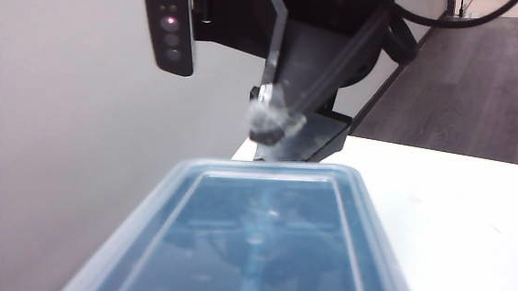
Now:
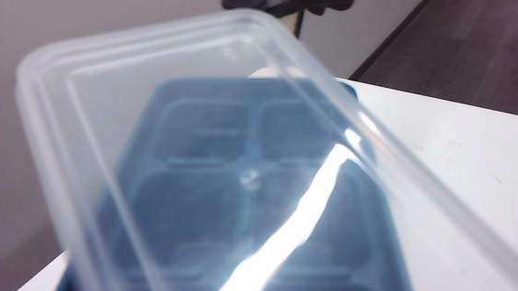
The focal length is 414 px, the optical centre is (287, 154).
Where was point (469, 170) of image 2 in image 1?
[471, 221]
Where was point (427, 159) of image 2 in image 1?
[429, 212]
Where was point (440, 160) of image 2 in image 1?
[441, 212]
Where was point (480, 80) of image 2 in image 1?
[476, 122]
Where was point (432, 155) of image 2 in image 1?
[433, 207]
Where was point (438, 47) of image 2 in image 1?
[433, 91]
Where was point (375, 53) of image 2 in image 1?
[372, 100]
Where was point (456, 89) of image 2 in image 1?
[453, 131]
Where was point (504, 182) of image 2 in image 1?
[506, 232]
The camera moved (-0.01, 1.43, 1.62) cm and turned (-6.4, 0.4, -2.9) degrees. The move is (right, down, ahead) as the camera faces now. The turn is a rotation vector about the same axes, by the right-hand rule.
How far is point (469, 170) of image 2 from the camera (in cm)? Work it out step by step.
Same point in image 1: (471, 221)
Lens distortion: small
With the camera's turn undone = (471, 221) rotated by (6.4, -0.4, 2.9) degrees = (463, 183)
Shift in y = 183 − 170 = 13 px
Pixels from centre = 183 − 154 = 29 px
Depth = (focal length × move down − pixels from centre × move ahead) ÷ shift = (414 × 1.43 − 29 × 1.62) ÷ 13 = (592.02 − 46.98) ÷ 13 = 545.04 ÷ 13 = 41.9 cm
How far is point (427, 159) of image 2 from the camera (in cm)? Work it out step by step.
Same point in image 1: (429, 212)
Lens distortion: small
With the camera's turn undone = (429, 212) rotated by (6.4, -0.4, 2.9) degrees = (422, 172)
Shift in y = 172 − 159 = 13 px
Pixels from centre = 172 − 154 = 18 px
Depth = (focal length × move down − pixels from centre × move ahead) ÷ shift = (414 × 1.43 − 18 × 1.62) ÷ 13 = (592.02 − 29.16) ÷ 13 = 562.86 ÷ 13 = 43.3 cm
